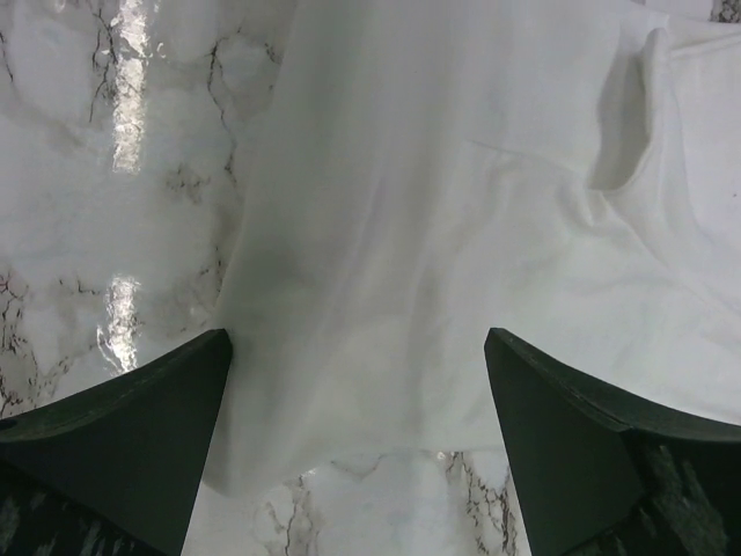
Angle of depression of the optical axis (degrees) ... 76
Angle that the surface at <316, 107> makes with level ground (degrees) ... 14
